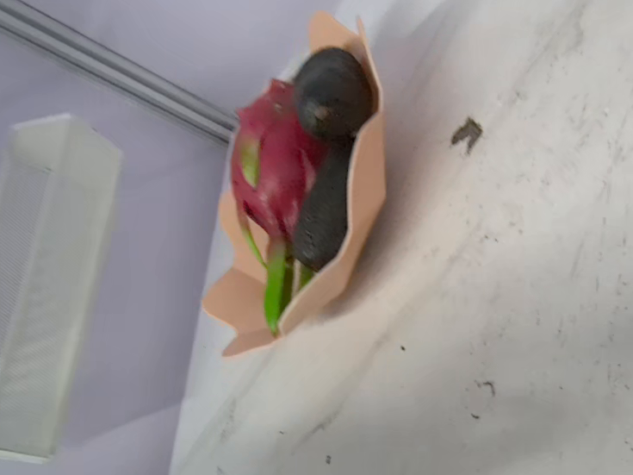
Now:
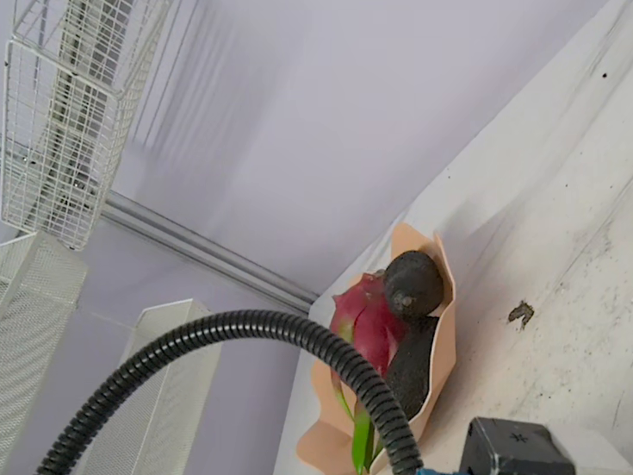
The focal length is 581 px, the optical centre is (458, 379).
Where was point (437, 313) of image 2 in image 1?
[359, 130]
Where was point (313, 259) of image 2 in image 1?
[233, 74]
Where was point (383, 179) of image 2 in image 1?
out of view
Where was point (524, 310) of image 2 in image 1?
[471, 129]
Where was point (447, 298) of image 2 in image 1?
[373, 111]
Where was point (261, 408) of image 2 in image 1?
[180, 254]
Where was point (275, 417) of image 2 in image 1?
[197, 265]
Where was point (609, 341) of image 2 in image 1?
[573, 167]
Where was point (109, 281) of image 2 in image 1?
out of view
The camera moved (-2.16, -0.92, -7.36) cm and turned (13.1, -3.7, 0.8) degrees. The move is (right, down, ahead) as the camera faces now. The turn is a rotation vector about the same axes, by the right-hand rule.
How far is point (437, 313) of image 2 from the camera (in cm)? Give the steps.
Match in image 1: (359, 130)
Lens distortion: small, but non-square pixels can throw off triangulation
Estimated depth ≈ 50.8 cm
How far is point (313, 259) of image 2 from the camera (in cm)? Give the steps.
Match in image 1: (233, 74)
Lens distortion: small, but non-square pixels can throw off triangulation
Estimated depth ≈ 89.7 cm
